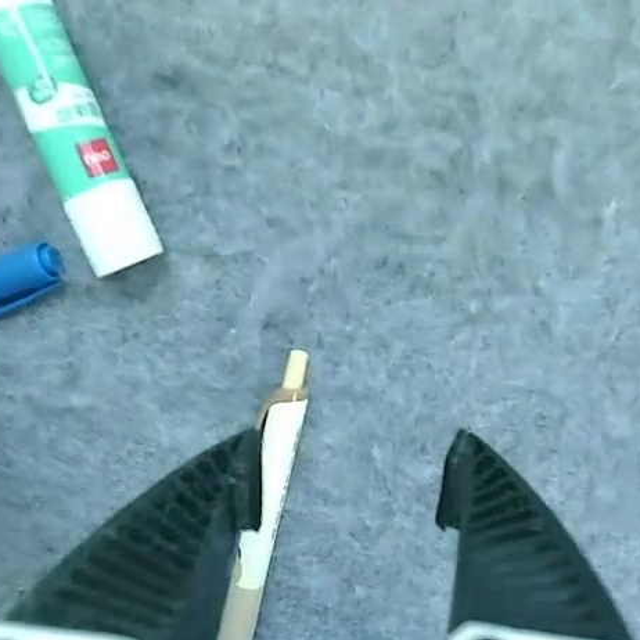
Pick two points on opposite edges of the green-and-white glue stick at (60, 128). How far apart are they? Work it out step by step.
Real size ≈ 1.9 cm
Edges: (35, 140), (100, 110)
Apparent size = √((100 − 35)² + (140 − 110)²) = 72 px
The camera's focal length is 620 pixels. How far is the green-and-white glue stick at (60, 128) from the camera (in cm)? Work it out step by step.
Depth = focal length × real size / apparent size = 620 × 1.9 / 72 = 16.4 cm
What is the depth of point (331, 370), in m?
0.188
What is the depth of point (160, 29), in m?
0.174
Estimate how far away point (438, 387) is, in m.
0.186
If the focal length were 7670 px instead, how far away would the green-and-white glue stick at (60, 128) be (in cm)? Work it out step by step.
Depth = focal length × real size / apparent size = 7670 × 1.9 / 72 = 202.4 cm
